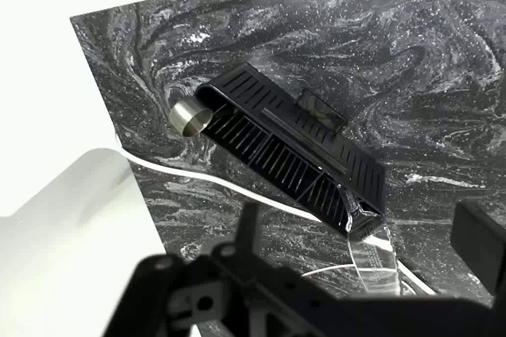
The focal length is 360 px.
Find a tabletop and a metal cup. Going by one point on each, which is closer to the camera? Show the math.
Tabletop: at (460, 146), depth ≈ 47.1 cm
Metal cup: at (184, 113), depth ≈ 38.6 cm
Compare the depths: 38.6 < 47.1
Closer to the camera: metal cup
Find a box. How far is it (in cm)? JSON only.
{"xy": [305, 138], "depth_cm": 42.2}
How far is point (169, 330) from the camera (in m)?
0.09
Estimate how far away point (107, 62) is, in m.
0.53
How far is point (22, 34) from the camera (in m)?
0.53
